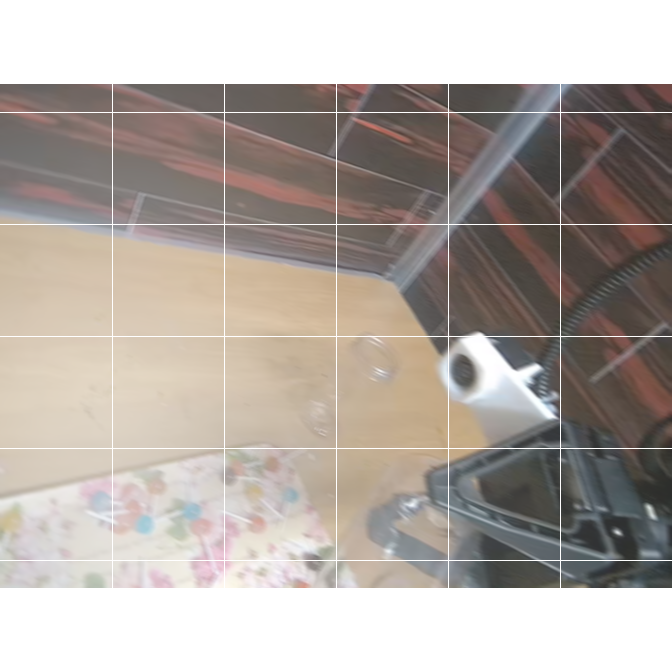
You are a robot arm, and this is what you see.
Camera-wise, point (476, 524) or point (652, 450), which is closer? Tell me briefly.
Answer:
Point (476, 524) is closer to the camera.
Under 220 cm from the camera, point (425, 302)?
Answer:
Yes.
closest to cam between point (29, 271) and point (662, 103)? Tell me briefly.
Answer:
It's point (29, 271).
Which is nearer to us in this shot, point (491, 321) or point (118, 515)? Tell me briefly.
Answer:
Closer: point (118, 515)
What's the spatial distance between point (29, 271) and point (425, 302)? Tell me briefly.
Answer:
About 64.7 cm.
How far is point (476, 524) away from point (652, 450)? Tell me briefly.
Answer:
About 12.0 cm.
